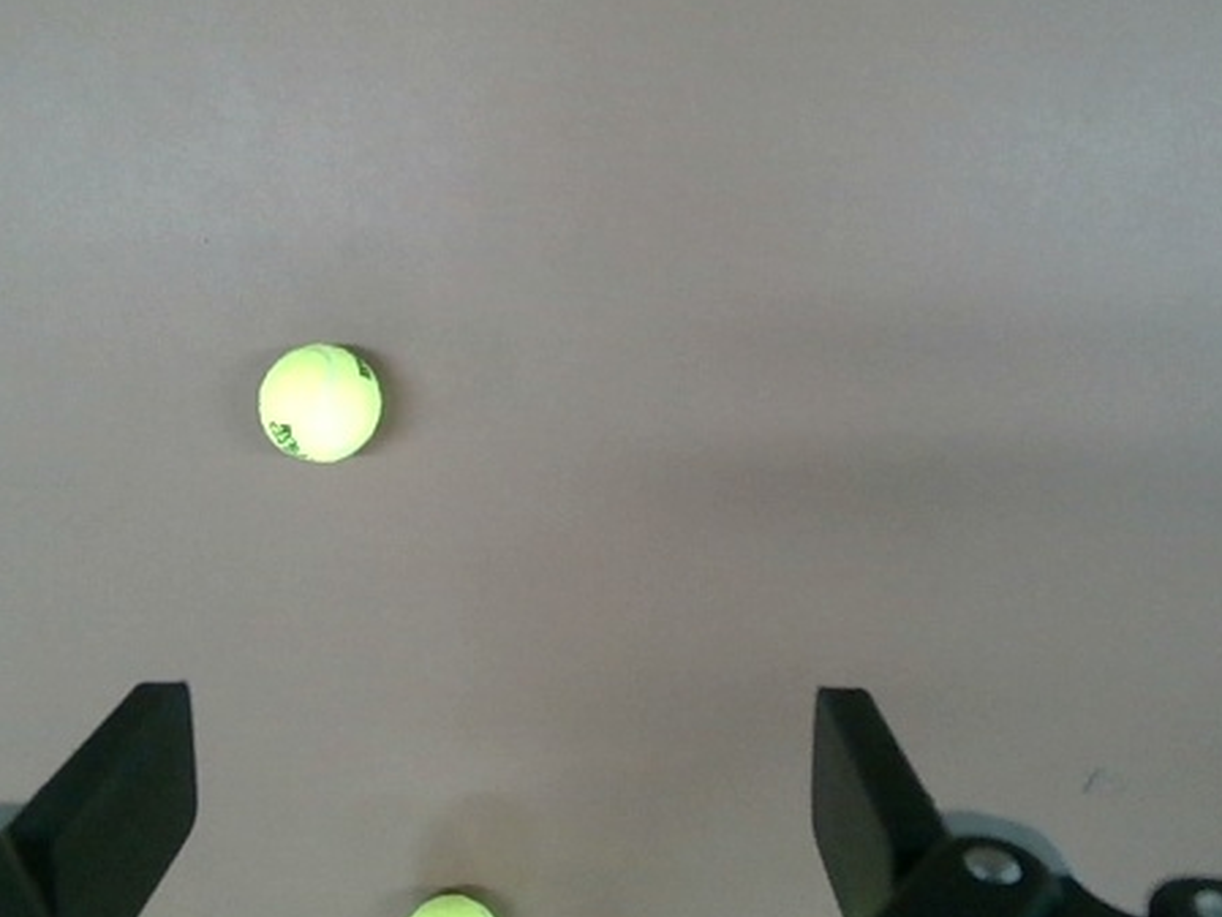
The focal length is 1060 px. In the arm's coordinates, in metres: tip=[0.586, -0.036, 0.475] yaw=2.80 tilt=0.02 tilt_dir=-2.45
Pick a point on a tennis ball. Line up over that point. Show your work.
Tennis ball: pixel (322, 404)
Spot straight below the gripper: (546, 394)
Gap right in the picture ≈ -0.124 m
Gap up in the picture ≈ 0.004 m
Picture right, in the arm's axes = (cos(yaw), sin(yaw)) = (cos(2.80), sin(2.80)) = (-0.942, 0.335)
Picture up, in the arm's axes = (-sin(yaw), cos(yaw)) = (-0.335, -0.942)
Move = gap right × picture right + gap up × picture up = -0.124 × (-0.942, 0.335) + 0.004 × (-0.335, -0.942) = (0.115, -0.045) m
Target = tip + move = (0.586, -0.036) + (0.115, -0.045) = (0.701, -0.081) m
Distance to move = √(0.115² + (-0.045)²) = 0.123 m
Lined up already (within 0.02 m)? 0.123 ≥ 0.02, so no
